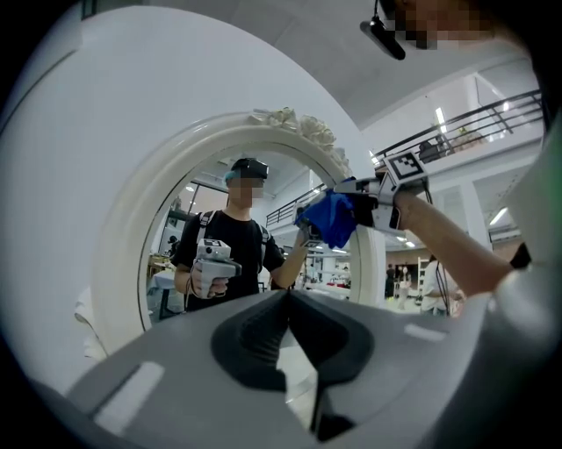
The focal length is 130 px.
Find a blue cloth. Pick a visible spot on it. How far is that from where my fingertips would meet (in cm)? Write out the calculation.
Where the fingertips would meet: at (293, 285), depth ≈ 11.0 cm
Blue cloth: at (330, 214), depth ≈ 28.0 cm
Forward = object depth - fingertip depth = 28.0 - 11.0 = 17.0 cm
Right of the fingertips ≈ 9.2 cm
Down from the fingertips ≈ -7.5 cm
Straight-line distance = √(forward² + right² + down²) = √(17.0² + 9.2² + (-7.5)²) = 20.7 cm
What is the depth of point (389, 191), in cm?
18.8
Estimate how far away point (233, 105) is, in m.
0.175
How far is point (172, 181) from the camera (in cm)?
12.9
